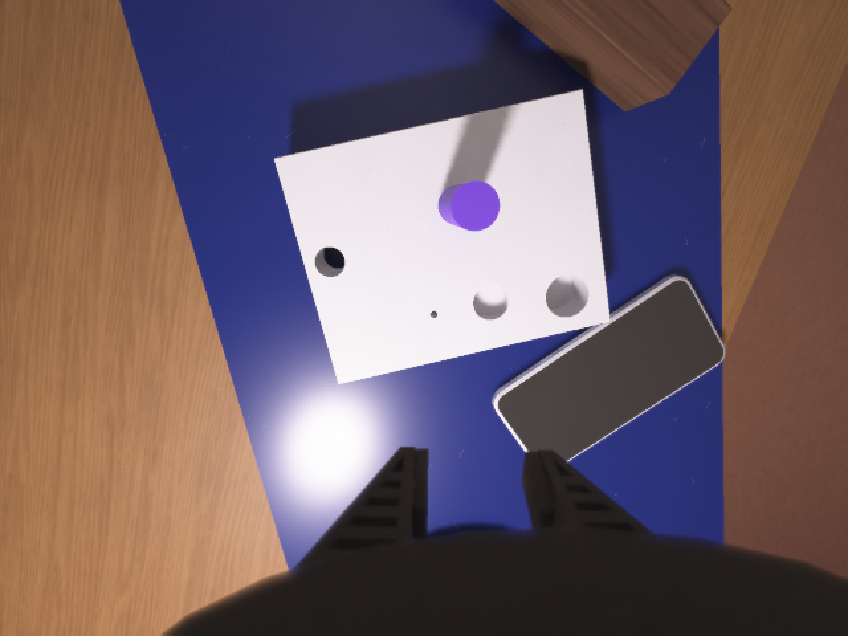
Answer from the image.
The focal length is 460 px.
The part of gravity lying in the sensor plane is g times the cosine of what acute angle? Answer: 75 deg
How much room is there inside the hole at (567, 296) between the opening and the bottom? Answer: 0.021 m
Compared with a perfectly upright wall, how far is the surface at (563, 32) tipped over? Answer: 0 deg
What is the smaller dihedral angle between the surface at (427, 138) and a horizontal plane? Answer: 0 deg
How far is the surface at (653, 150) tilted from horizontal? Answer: 0 deg
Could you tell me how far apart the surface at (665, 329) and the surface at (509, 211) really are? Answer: 0.133 m
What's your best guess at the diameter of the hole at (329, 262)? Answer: 0.016 m
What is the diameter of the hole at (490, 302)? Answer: 0.019 m
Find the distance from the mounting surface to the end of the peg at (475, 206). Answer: 0.054 m
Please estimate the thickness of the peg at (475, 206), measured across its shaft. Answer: 0.020 m
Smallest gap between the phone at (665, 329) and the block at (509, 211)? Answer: 0.012 m
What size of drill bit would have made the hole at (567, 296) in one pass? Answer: 0.024 m
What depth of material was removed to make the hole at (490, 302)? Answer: 0.009 m
